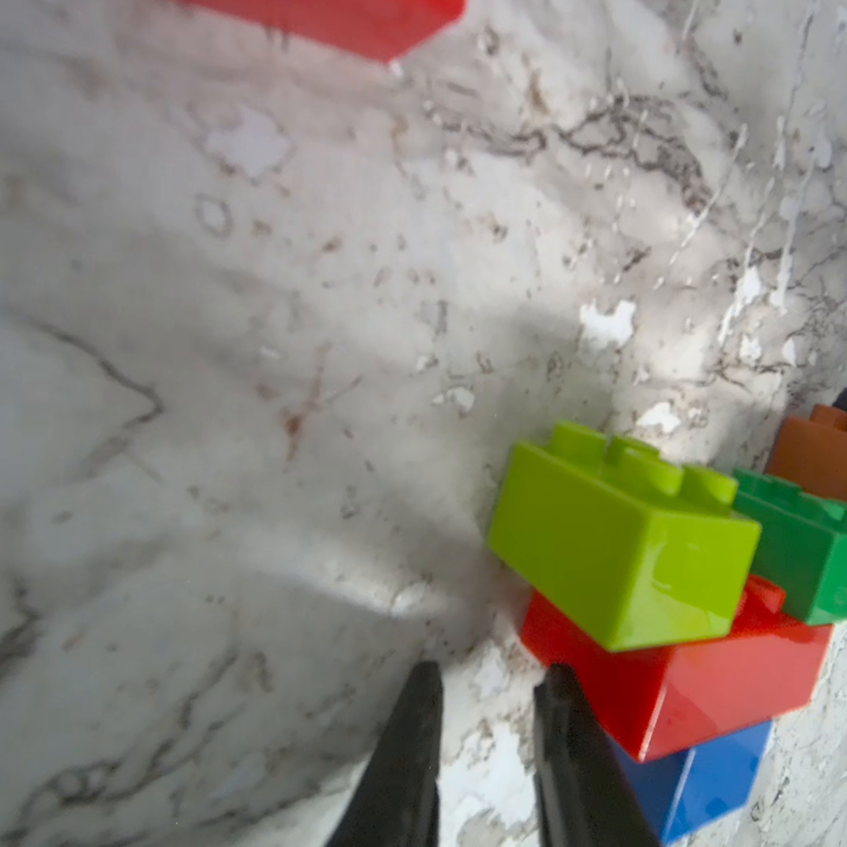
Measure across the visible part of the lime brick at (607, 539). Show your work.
True size: about 4.1 cm
Edges: (497, 505), (744, 583)
Size in the image = sqrt((744 - 497)^2 + (583 - 505)^2) = 259 px
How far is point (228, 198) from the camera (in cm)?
6.5
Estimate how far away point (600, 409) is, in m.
0.108
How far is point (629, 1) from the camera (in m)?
0.092
